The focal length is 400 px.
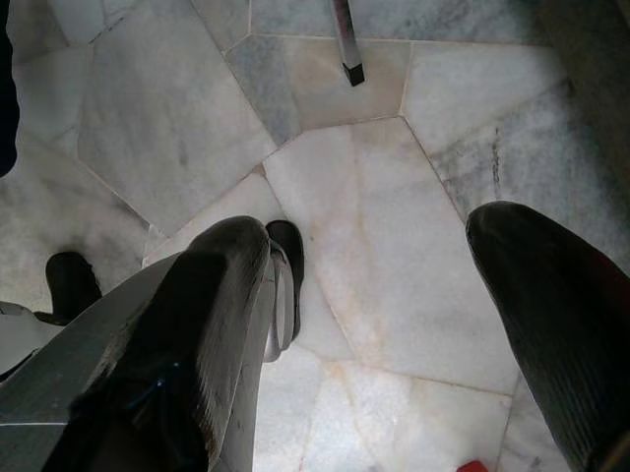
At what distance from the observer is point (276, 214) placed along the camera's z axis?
63.2 cm

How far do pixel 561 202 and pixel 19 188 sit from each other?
857mm

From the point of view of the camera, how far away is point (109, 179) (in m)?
0.631

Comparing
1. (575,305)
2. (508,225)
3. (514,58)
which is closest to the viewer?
(575,305)

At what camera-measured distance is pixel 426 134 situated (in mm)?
618

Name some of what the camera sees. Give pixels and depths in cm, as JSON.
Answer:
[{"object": "stand", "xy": [346, 44], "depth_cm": 54.6}, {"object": "marble floor", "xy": [364, 196], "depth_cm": 62.3}]

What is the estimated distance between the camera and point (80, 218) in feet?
2.077

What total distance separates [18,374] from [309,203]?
51.2cm

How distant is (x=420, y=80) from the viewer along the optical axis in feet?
2.023

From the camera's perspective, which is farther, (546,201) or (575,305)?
(546,201)

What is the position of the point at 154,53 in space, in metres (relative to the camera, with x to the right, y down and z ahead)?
(-0.252, -0.279, 0.622)

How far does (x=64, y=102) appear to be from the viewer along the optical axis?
0.628 m

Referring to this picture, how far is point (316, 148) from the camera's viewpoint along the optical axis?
623 mm

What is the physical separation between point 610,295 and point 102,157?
696 mm

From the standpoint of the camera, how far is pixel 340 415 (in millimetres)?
644

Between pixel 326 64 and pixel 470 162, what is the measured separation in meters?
0.270

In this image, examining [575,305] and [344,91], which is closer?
[575,305]

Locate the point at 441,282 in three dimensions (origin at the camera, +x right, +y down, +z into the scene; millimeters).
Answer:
(199, 81, 627)
